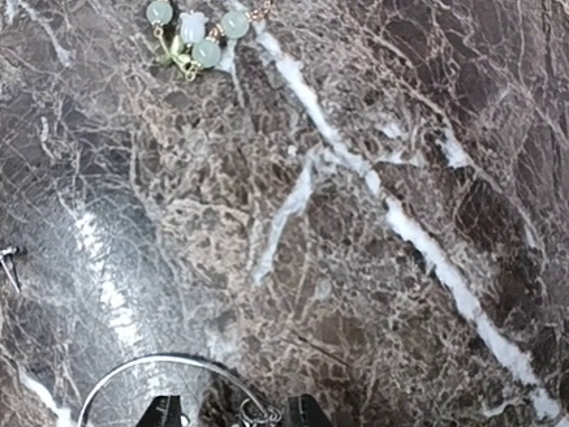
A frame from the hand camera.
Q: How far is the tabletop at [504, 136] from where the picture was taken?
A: 11.8 cm
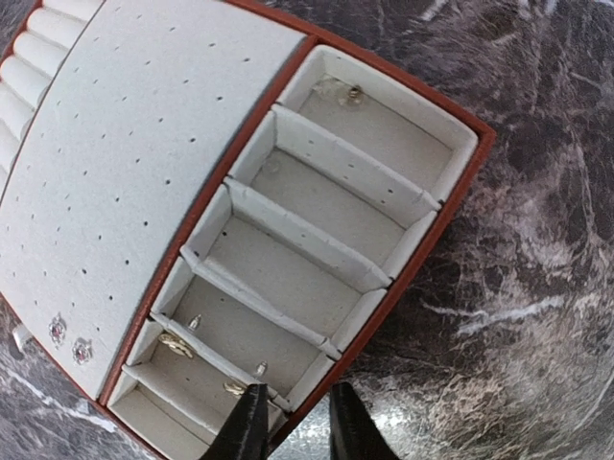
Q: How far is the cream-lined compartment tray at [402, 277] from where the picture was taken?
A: 8.3 cm
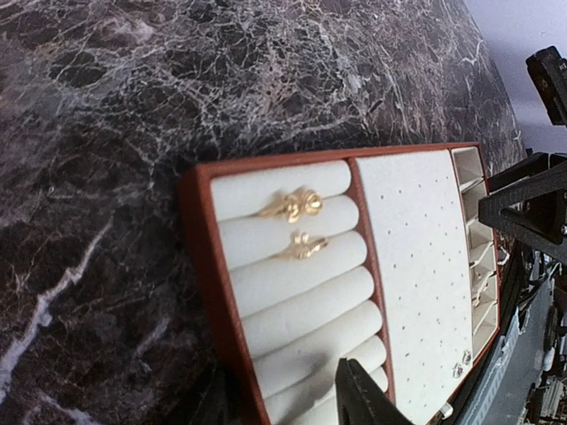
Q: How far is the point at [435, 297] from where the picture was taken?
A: 13.4 cm
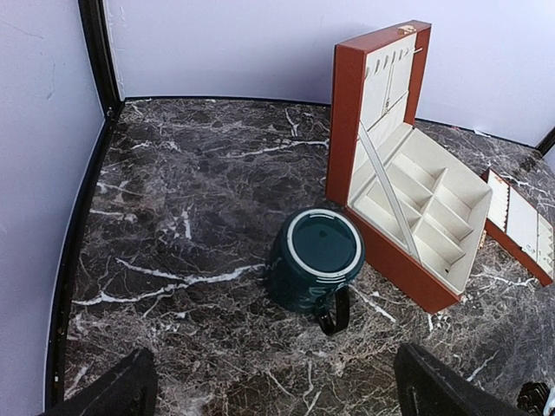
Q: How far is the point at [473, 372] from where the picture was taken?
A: 28.1 cm
